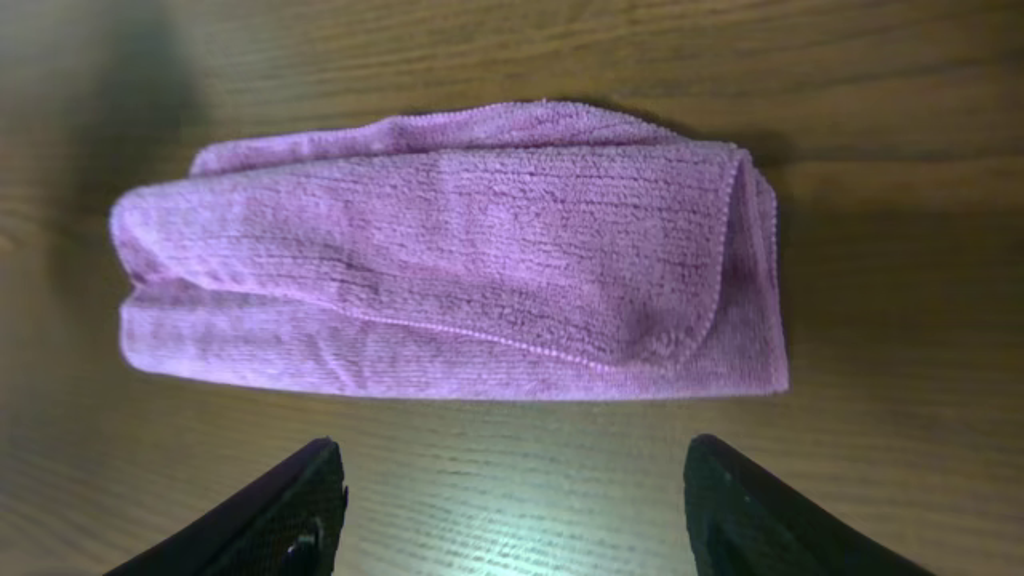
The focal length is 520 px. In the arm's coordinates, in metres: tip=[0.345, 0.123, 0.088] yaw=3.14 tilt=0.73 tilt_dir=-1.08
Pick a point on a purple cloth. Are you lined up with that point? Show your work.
Purple cloth: pixel (503, 250)
Going straight down, the gripper lands at: (616, 435)
Offset right in the picture ≈ -0.035 m
Offset up in the picture ≈ 0.066 m
Picture right, in the arm's axes = (cos(yaw), sin(yaw)) = (cos(3.14), sin(3.14)) = (-1.000, 0.002)
Picture up, in the arm's axes = (-sin(yaw), cos(yaw)) = (-0.002, -1.000)
Move = offset right * picture right + offset up * picture up = -0.035 * (-1.000, 0.002) + 0.066 * (-0.002, -1.000) = (0.035, -0.066) m
Goal = tip + move = (0.345, 0.123) + (0.035, -0.066) = (0.380, 0.057) m
Distance to move = sqrt(0.035^2 + (-0.066)^2) = 0.075 m
Lined up (within 0.02 m)? 0.075 >= 0.02, so no
